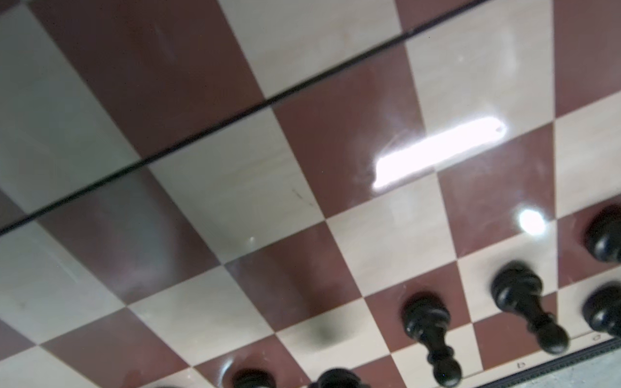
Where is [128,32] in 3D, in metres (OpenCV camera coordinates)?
(-0.034, -0.028, 0.067)

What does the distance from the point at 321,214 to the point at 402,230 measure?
2.3 centimetres

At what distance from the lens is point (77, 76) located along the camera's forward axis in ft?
0.229

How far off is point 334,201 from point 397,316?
0.157ft

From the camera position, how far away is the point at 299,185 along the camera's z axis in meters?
0.083

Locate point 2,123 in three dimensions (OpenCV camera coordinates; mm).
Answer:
(-62, -13, 74)

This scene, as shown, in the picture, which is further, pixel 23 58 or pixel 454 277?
pixel 454 277

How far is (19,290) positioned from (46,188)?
0.033 meters

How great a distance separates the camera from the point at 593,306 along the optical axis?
0.351 feet

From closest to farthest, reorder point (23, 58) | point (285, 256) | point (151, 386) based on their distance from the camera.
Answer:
point (23, 58) < point (285, 256) < point (151, 386)

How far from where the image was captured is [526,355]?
0.401 feet

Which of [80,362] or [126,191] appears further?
[80,362]

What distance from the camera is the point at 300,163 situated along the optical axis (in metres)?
0.080

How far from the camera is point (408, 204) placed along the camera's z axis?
0.284ft

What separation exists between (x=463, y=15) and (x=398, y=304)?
78 mm

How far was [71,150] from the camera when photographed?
0.077m

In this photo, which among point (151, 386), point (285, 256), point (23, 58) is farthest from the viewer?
point (151, 386)

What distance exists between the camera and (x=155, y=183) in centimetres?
8.1

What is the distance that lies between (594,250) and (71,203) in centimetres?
14.3

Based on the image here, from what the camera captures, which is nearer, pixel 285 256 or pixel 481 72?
pixel 481 72

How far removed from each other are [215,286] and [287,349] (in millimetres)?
35

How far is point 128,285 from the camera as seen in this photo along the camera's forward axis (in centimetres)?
9.4

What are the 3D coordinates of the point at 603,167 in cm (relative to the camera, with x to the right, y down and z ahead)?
(8.1, -0.7, 8.4)
